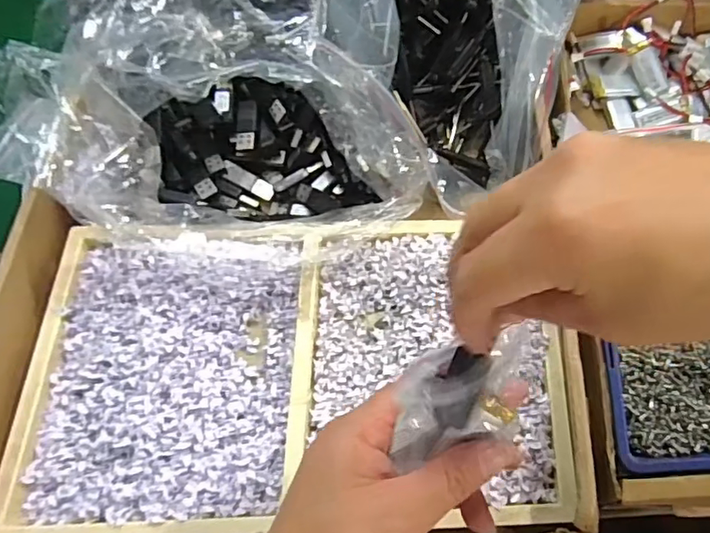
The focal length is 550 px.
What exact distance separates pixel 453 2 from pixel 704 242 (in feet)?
1.14

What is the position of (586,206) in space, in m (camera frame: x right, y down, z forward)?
(0.060, -0.016, 0.134)

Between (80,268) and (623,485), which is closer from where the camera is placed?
(623,485)

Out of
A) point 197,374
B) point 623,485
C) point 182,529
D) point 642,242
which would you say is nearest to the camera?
point 642,242

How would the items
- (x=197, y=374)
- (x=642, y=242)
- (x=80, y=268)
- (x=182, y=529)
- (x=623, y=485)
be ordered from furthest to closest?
1. (x=80, y=268)
2. (x=197, y=374)
3. (x=182, y=529)
4. (x=623, y=485)
5. (x=642, y=242)

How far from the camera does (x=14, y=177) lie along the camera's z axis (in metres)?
0.39

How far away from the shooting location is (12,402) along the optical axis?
1.223ft

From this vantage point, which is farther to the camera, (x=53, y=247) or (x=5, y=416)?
(x=53, y=247)

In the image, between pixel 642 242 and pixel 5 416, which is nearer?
pixel 642 242

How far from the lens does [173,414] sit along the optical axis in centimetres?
34.8

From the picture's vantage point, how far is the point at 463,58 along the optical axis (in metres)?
0.41

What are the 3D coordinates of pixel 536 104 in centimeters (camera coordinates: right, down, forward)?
(13.1, -11.6, 37.5)

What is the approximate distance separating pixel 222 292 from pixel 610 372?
25.0 centimetres

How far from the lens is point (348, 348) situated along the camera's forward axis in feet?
1.20

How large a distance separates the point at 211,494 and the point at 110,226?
16.6cm

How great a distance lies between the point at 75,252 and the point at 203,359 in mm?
119

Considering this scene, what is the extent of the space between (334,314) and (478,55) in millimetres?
220

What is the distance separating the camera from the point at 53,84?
13.89 inches

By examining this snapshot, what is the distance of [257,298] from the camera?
386mm

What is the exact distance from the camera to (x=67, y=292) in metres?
0.40

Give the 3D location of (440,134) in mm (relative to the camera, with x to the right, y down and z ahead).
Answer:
(72, -108, 444)

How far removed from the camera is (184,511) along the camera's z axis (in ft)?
1.07

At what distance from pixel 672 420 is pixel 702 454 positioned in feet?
0.08
